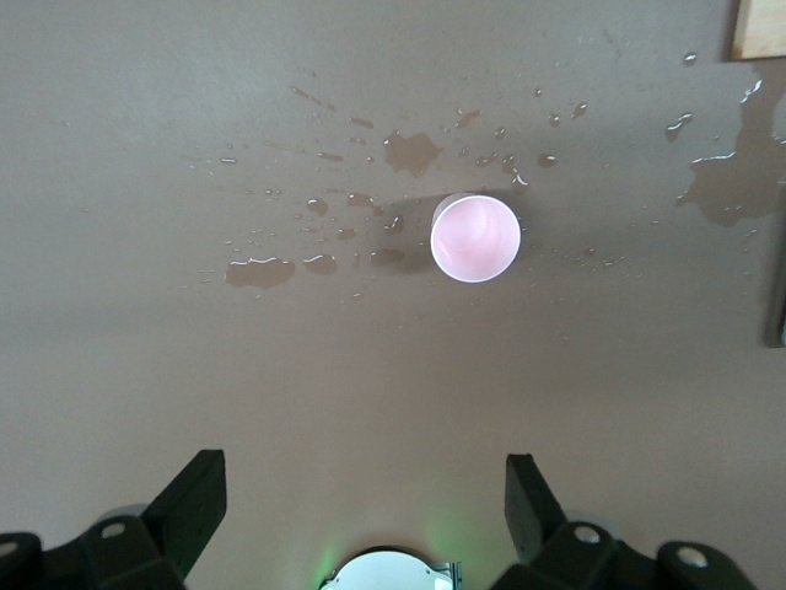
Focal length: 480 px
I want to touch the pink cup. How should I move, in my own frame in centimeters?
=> 8.7 right, 10.1 up and 31.3 forward
